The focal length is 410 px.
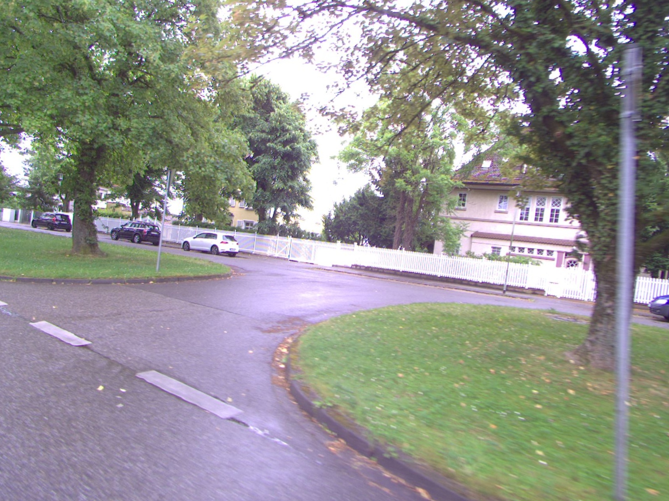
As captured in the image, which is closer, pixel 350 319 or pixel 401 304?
pixel 350 319

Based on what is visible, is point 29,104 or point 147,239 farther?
point 147,239

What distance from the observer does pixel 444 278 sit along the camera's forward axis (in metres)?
24.0

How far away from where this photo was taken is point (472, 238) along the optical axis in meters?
30.5

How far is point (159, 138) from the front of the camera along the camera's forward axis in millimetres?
12020

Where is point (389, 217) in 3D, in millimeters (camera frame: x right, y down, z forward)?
(4338, -2490, 32322)

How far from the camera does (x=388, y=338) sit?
22.9 feet

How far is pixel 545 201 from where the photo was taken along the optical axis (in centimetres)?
2867

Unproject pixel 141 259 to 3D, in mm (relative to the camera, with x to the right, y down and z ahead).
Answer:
(-7083, 338, 15195)

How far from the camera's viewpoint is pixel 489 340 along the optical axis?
296 inches

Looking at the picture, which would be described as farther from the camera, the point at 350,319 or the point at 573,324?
the point at 573,324

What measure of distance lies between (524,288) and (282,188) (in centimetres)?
1714

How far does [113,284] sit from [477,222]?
25817mm

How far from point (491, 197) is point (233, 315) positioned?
2623cm

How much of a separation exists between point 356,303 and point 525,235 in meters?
22.0

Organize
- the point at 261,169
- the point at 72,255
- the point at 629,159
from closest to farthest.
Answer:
the point at 629,159 < the point at 72,255 < the point at 261,169

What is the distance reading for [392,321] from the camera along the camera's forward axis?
8.35 m

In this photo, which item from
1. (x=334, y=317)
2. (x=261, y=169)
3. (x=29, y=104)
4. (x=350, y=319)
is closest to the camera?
(x=350, y=319)

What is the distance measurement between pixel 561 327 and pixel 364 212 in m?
22.8

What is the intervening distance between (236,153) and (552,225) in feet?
76.6

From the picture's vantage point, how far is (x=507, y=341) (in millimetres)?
7546

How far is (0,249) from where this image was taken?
14283 millimetres

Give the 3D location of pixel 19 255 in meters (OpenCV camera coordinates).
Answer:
(-10.04, 0.15, 13.24)
